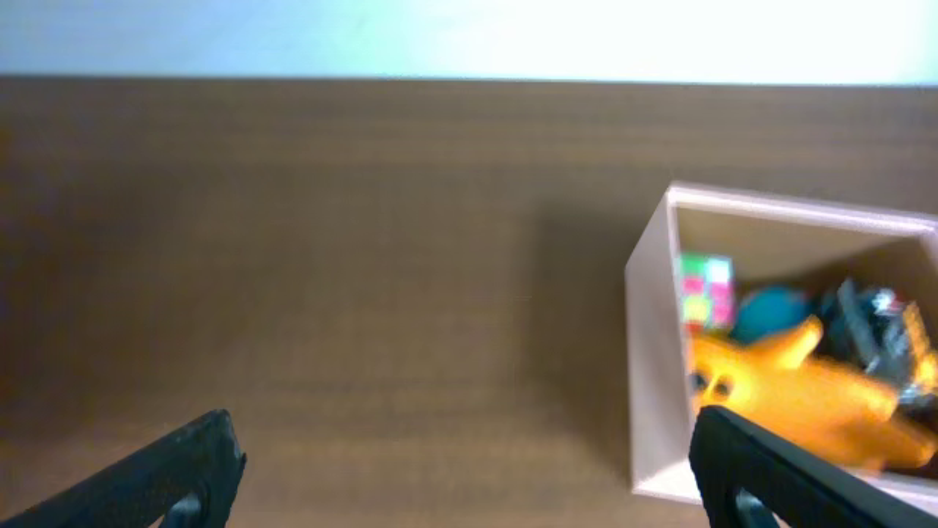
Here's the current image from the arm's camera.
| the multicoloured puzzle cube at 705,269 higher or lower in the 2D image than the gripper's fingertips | higher |
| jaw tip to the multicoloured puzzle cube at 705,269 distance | 32 cm |
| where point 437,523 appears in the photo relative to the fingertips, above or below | below |
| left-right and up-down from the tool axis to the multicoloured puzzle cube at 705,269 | 18 cm right, 9 cm down |
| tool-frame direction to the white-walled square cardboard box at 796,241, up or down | down |
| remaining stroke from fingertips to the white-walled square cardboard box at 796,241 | 26 cm |
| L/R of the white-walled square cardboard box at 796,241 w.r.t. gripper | right |
